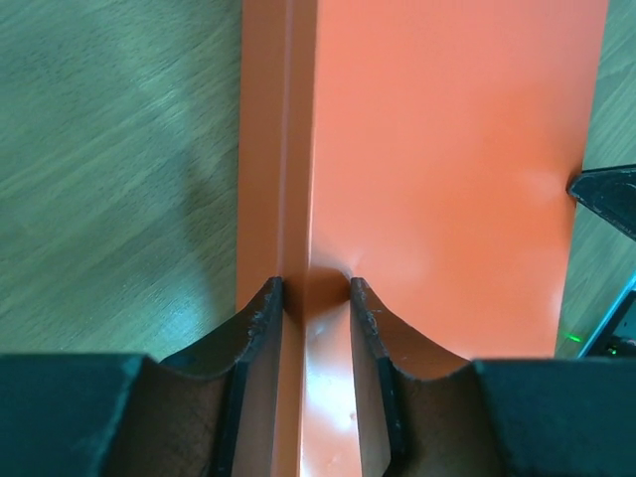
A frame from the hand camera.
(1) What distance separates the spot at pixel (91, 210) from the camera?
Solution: 0.160 m
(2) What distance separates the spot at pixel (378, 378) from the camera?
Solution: 0.072 m
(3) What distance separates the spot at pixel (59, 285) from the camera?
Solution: 0.158 m
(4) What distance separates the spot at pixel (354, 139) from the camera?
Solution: 0.135 m
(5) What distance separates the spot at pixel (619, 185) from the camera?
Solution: 0.219 m
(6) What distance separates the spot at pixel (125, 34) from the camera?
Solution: 0.157 m
